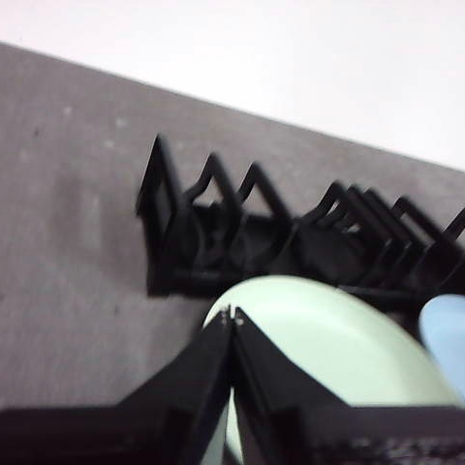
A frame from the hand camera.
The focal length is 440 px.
gripper pushed 30 cm where it points... still short of the pale green plate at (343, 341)?
no
Looking at the image, how far left or right of the fingertips is the pale green plate?
9.3 cm right
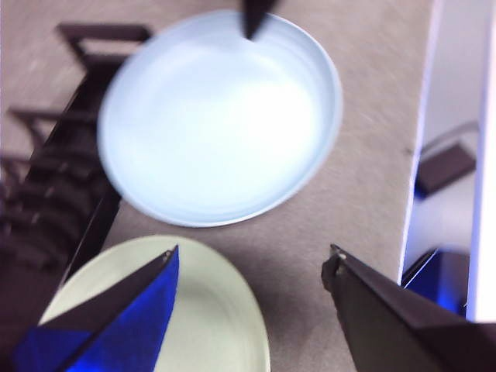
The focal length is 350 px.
gripper pushed 20 cm where it points... still short of the pale green plate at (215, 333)?
no
Looking at the image, how far left or right of the fingertips is the pale green plate?
3.0 cm left
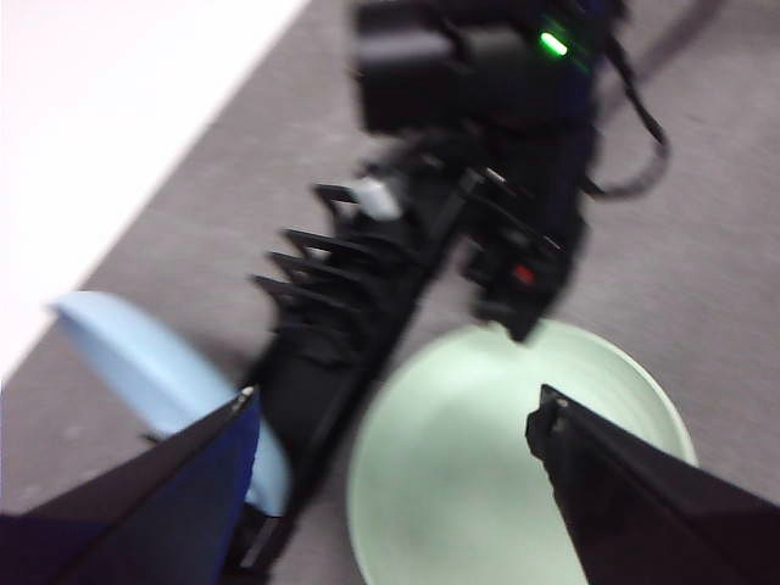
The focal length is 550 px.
gripper pushed 32 cm where it points... still short of the green plate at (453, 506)?
no
Looking at the image, how far left or right of the fingertips is the green plate?
3.5 cm right
